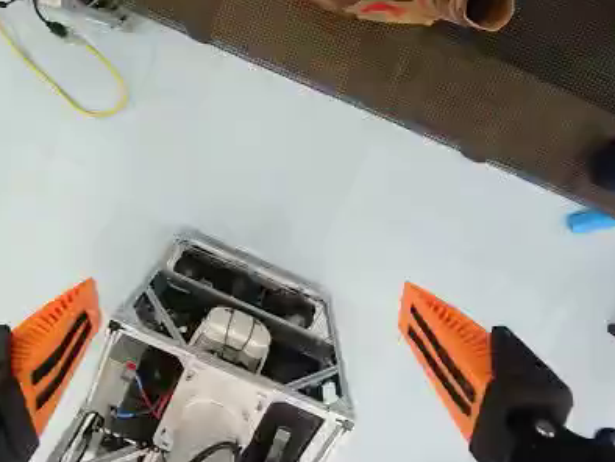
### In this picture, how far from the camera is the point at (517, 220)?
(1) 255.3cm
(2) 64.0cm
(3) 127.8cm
3

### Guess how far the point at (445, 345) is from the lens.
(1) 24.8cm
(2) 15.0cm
2

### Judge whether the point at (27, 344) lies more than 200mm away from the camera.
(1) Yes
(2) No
2

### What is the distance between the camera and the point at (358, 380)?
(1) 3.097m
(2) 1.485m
2

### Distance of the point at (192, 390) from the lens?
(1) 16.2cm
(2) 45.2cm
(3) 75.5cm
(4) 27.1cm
3

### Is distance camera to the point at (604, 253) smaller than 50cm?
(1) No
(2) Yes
1

